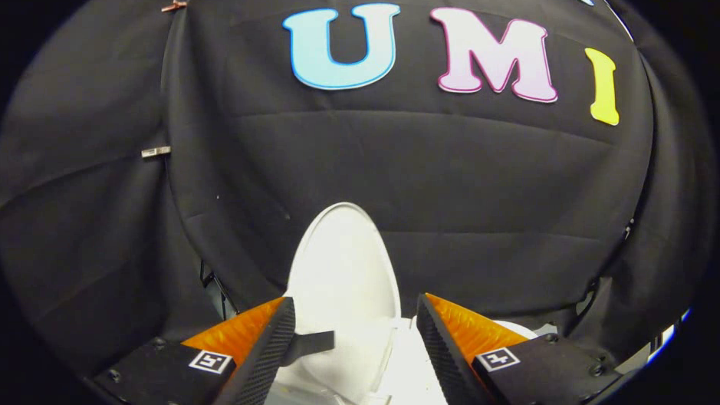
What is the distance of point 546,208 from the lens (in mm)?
642

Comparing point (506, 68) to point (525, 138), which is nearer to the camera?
point (506, 68)

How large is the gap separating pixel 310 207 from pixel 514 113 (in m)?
0.688

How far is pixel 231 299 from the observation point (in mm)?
972

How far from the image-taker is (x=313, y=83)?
0.621 metres

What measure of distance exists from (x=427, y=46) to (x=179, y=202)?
3.321 feet

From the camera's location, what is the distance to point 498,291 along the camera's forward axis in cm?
79.0

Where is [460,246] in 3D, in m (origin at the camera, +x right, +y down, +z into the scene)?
(0.319, 0.160, 0.744)

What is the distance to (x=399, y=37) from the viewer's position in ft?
1.756

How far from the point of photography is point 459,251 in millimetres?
750

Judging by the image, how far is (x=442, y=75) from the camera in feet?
1.844

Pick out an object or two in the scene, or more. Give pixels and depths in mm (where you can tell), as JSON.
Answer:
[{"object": "black cloth wall", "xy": [413, 169], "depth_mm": 679}, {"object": "white toilet lid", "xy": [343, 277]}]

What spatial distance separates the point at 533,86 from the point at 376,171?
55.4 centimetres

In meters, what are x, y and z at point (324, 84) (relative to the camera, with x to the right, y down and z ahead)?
(-0.097, -0.372, 0.619)

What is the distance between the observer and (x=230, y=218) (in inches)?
33.43

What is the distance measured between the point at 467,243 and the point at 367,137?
0.479 metres

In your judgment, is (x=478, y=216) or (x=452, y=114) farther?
(x=478, y=216)
